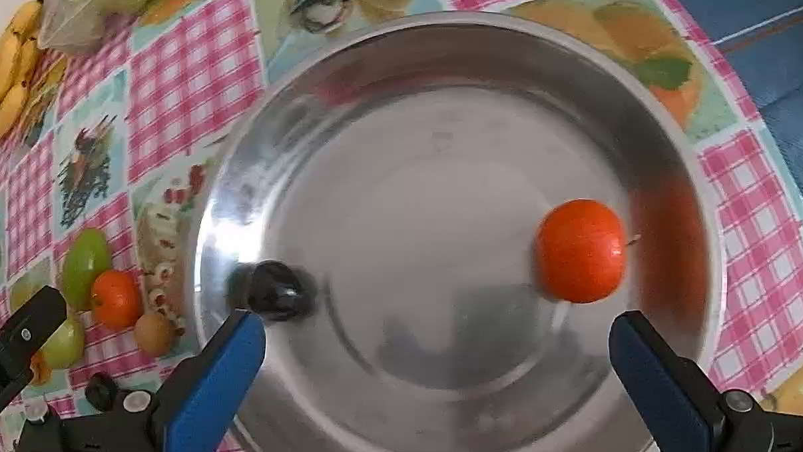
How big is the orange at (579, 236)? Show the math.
Physical span ≈ 3.9 cm
Endpoints: (579, 199), (579, 303)
Span in the image = 303 − 199 = 104 px
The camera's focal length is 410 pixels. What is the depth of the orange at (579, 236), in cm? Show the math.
Depth = focal length × physical span / span in the image = 410 × 3.9 / 104 = 15.4 cm
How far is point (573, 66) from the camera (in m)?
0.169
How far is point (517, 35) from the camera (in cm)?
17.3
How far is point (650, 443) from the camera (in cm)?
11.7
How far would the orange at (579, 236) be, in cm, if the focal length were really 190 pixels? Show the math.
Depth = focal length × physical span / span in the image = 190 × 3.9 / 104 = 7.1 cm
